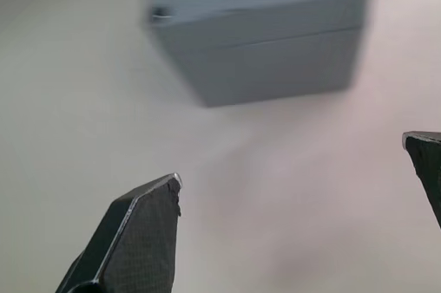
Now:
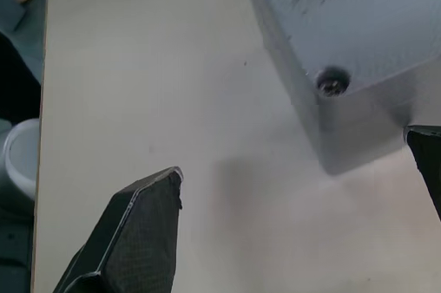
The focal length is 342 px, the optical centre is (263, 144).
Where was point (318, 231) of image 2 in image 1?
[227, 171]
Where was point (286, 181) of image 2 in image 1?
[193, 138]
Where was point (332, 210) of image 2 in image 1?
[235, 151]
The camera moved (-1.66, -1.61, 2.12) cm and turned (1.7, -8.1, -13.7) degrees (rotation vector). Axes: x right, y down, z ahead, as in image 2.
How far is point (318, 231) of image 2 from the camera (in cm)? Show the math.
In image 1: (227, 171)
Lens distortion: small
Corrected for the turn = (227, 171) rotated by (-1.7, 8.1, 13.7) degrees = (268, 177)
Shift in y = 177 - 231 = -54 px
Pixels from centre = 177 - 144 = 33 px
Depth = (focal length × move down - pixels from centre × move ahead) / shift = (342 × (-1.61) - 33 × 2.12) / (-54) = (-550.62 - 69.96) / (-54) = -620.58 / (-54) = 11.5 cm
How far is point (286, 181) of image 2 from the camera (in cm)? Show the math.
In image 1: (193, 138)
Lens distortion: small
Corrected for the turn = (193, 138) rotated by (-1.7, 8.1, 13.7) degrees = (244, 138)
Shift in y = 138 - 181 = -43 px
Pixels from centre = 138 - 144 = -6 px
Depth = (focal length × move down - pixels from centre × move ahead) / shift = (342 × (-1.61) - (-6) × 2.12) / (-43) = (-550.62 - (-12.72)) / (-43) = -537.9 / (-43) = 12.5 cm
